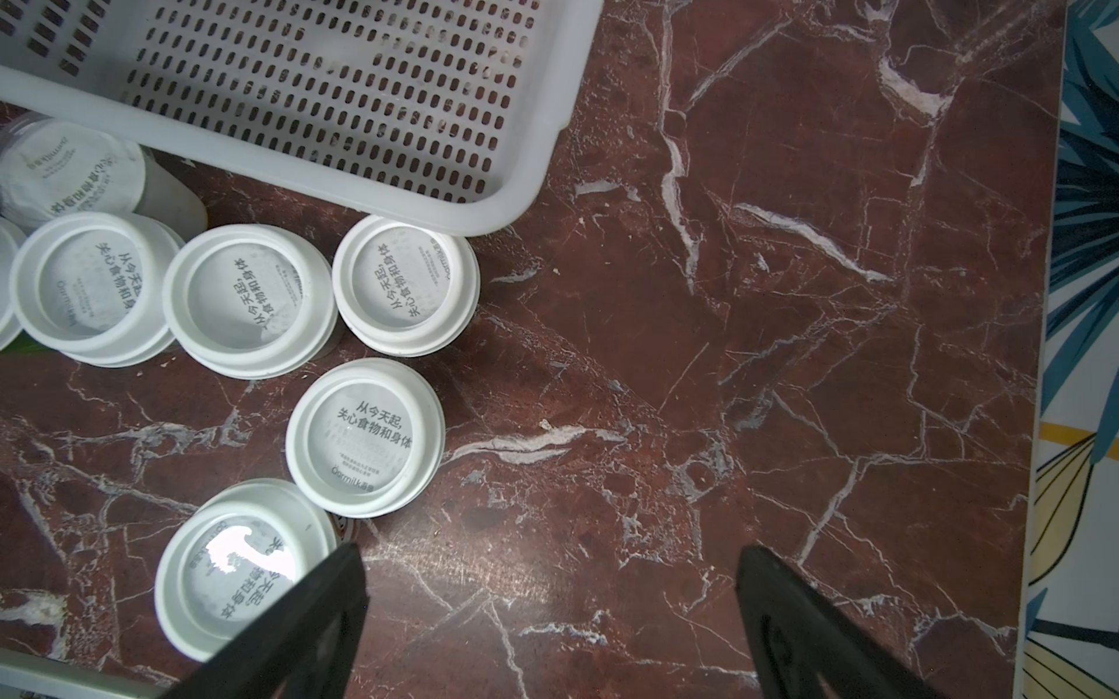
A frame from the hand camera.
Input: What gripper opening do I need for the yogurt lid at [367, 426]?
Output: 6.9 cm
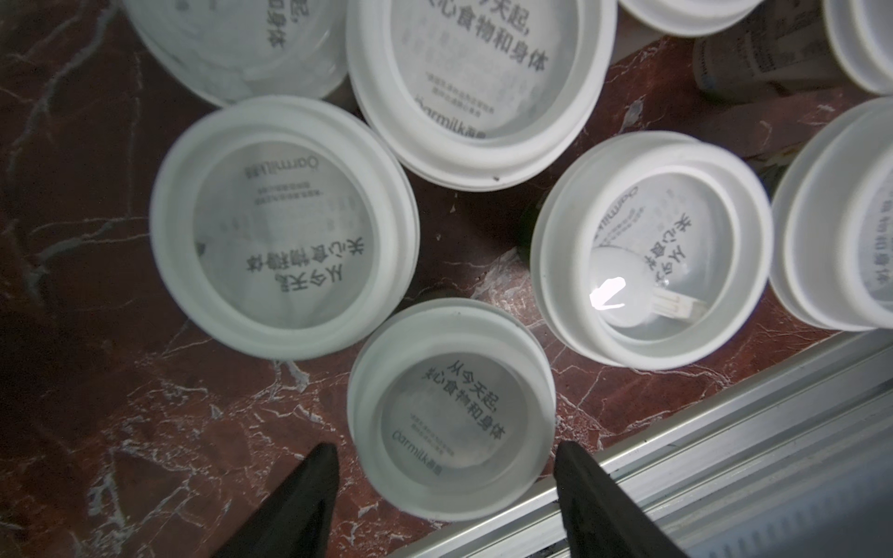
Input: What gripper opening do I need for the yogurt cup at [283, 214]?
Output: 6.9 cm
